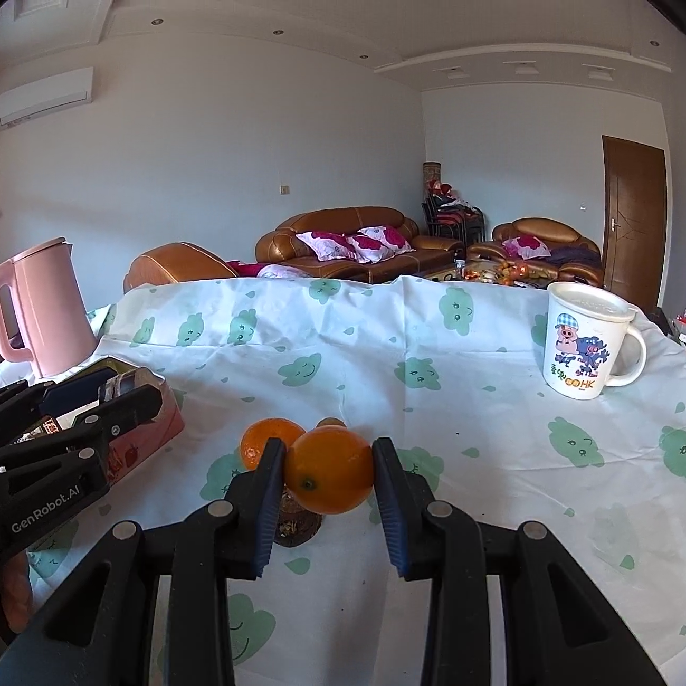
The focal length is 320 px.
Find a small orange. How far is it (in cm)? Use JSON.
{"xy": [276, 427], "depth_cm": 21.0}
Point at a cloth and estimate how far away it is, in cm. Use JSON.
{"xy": [435, 368], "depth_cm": 32.4}
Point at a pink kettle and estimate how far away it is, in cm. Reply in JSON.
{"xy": [57, 334], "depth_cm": 38.9}
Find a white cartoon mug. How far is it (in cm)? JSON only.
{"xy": [590, 320], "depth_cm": 21.0}
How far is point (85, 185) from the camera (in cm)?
158.4
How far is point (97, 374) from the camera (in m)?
0.164
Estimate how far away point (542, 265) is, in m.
2.470
